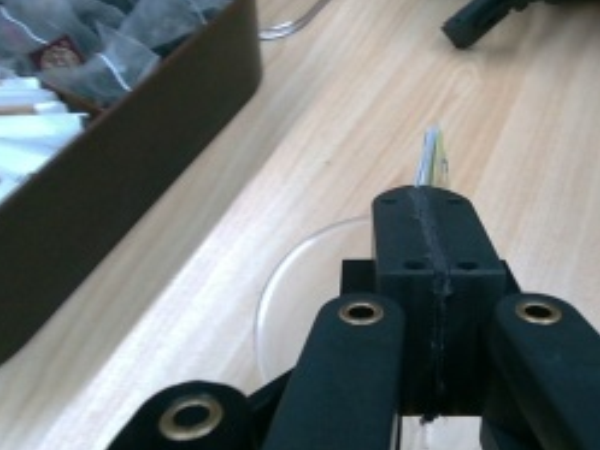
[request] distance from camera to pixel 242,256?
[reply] 0.250 meters
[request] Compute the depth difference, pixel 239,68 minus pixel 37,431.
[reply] 0.078 meters
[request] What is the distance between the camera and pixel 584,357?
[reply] 0.063 meters
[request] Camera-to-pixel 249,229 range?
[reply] 0.259 meters
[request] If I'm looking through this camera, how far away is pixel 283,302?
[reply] 0.236 meters
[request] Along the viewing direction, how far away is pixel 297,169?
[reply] 0.281 meters
